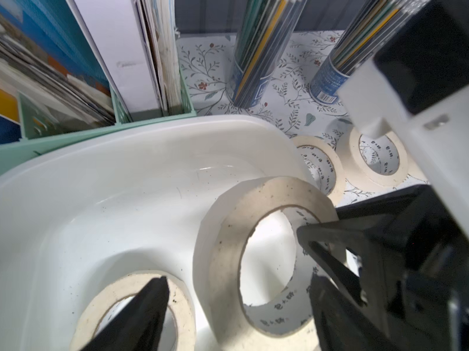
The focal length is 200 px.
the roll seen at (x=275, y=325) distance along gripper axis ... 0.015 m
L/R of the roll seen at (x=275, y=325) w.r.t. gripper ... Right
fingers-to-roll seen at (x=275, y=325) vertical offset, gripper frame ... Down: 0.061 m
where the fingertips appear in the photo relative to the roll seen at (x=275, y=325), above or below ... Above
